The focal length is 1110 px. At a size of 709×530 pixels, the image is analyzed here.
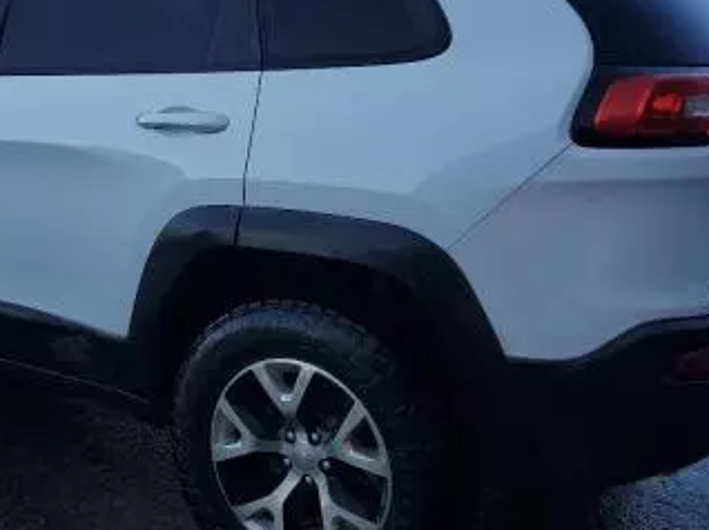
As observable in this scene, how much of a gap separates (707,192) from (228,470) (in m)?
1.32

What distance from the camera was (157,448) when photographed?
376 cm

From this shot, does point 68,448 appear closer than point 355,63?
No

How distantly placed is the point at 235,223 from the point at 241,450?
0.58 meters

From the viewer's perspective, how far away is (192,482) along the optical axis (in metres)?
2.89

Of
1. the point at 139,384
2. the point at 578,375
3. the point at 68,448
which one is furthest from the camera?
the point at 68,448

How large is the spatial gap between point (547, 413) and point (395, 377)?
0.34 meters

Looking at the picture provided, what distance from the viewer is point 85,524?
3.19 m

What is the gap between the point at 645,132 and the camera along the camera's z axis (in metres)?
2.38

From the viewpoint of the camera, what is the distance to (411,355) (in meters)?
2.63

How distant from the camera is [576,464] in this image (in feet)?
8.38

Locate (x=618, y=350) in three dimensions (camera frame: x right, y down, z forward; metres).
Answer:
(0.55, 0.18, 2.42)

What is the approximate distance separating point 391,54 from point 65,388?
1.36 metres

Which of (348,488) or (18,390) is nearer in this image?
(348,488)

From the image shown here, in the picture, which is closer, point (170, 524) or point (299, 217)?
point (299, 217)

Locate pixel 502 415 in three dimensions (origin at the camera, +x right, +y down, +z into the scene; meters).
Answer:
(0.32, 0.33, 2.54)

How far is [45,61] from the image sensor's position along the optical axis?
303cm

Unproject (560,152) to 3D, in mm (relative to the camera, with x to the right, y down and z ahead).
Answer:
(424, -235, 2367)

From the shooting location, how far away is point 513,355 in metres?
2.48

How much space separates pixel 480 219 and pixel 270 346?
2.00ft

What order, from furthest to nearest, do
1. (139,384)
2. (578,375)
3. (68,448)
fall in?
(68,448)
(139,384)
(578,375)

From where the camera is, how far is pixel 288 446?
2.77 m

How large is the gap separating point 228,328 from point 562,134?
3.06ft
